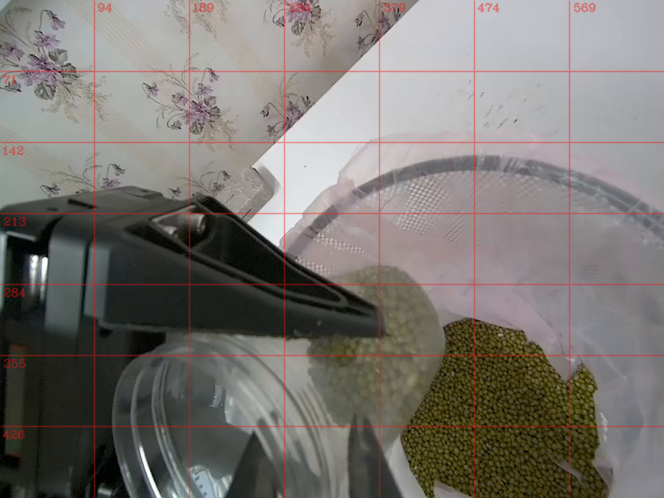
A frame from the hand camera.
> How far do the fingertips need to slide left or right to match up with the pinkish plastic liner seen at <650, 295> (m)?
right by 0.142 m
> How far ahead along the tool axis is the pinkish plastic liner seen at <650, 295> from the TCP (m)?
about 0.072 m
